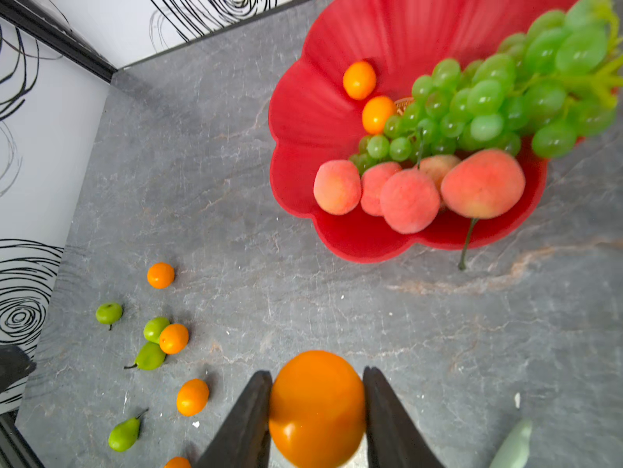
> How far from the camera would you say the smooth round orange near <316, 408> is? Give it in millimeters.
76 mm.
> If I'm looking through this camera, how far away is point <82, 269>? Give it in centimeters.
50.6 cm.
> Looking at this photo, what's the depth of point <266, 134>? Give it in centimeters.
34.1 cm.
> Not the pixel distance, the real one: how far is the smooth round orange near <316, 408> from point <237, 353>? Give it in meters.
0.251 m.
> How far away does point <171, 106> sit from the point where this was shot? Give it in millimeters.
462 mm.
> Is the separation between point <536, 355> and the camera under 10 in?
Yes.
